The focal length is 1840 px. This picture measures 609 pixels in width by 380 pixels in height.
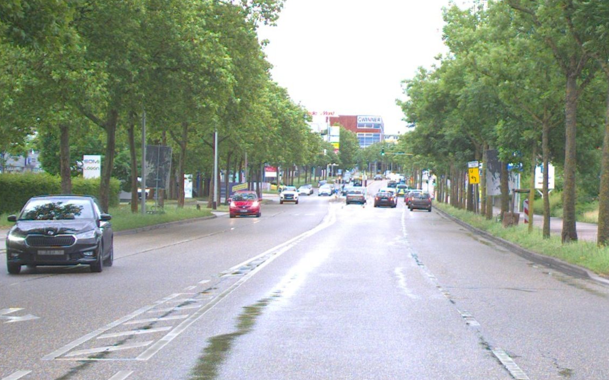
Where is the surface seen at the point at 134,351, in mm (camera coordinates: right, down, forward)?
(-1569, 1486, 17092)

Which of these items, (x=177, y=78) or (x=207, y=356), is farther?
(x=177, y=78)

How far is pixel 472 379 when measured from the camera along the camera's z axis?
15.1 m

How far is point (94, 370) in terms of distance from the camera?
50.3ft

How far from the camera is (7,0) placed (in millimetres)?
28933

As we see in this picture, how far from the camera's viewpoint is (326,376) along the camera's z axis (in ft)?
49.1

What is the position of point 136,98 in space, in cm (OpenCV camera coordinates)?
(-649, -352, 7141)

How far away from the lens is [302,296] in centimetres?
2598

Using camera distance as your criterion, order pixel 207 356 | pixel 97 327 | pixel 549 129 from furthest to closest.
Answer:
pixel 549 129 → pixel 97 327 → pixel 207 356

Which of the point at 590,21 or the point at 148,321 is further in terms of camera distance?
the point at 590,21

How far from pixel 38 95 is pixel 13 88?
157 centimetres

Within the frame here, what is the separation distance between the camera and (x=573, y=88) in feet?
187

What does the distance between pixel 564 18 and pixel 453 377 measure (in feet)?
125

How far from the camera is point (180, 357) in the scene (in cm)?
1654

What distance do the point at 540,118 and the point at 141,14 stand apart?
14.3 metres

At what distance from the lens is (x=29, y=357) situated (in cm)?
1659

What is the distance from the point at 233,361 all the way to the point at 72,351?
1696 millimetres

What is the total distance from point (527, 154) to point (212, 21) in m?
12.7

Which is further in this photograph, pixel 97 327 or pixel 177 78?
pixel 177 78

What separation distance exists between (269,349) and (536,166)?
5232 cm

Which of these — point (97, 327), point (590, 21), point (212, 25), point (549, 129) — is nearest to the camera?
point (97, 327)

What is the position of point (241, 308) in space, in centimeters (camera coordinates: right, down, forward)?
(-79, 149, 2321)

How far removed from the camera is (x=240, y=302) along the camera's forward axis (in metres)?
24.4
